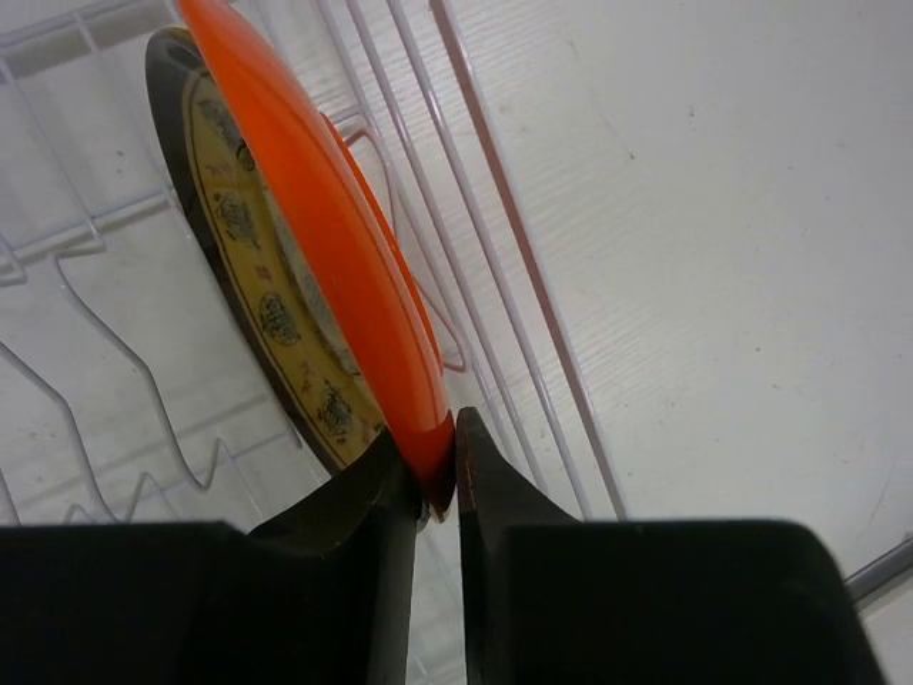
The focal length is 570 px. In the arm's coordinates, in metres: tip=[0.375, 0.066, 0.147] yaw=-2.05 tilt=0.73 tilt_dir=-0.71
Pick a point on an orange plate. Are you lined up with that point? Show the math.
Orange plate: at (360, 270)
Spot straight below the gripper: (399, 346)
Error right in the picture ≈ -0.020 m
Error up in the picture ≈ 0.041 m
Picture right, in the arm's axes = (cos(yaw), sin(yaw)) = (cos(-2.05), sin(-2.05)) = (-0.461, -0.887)
Picture up, in the arm's axes = (-sin(yaw), cos(yaw)) = (0.887, -0.461)
Move = error right × picture right + error up × picture up = -0.020 × (-0.461, -0.887) + 0.041 × (0.887, -0.461) = (0.046, -0.001) m
New position = tip + move = (0.375, 0.066) + (0.046, -0.001) = (0.421, 0.065) m
Distance to move = √(0.046² + (-0.001)²) = 0.046 m
Lined up (within 0.02 m)? 0.046 ≥ 0.02, so no
